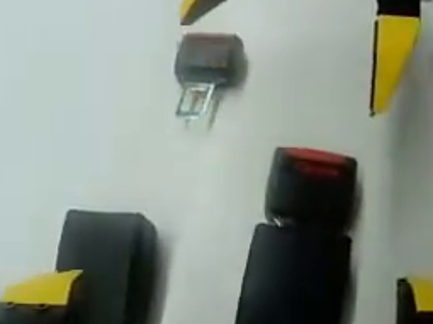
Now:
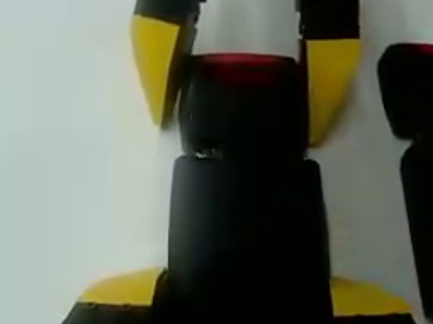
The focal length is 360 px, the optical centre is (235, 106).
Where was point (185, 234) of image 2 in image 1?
[76, 244]
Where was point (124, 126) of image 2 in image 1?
[83, 174]
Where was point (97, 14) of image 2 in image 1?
[94, 91]
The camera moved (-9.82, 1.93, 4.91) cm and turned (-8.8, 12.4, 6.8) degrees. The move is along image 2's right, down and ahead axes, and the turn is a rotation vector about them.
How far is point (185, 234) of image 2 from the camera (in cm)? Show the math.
In image 1: (76, 244)
Lens distortion: too large to triangulate
Estimated depth ≈ 11.1 cm
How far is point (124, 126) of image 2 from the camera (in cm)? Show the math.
In image 1: (83, 174)
Lens distortion: too large to triangulate
Estimated depth ≈ 16.1 cm
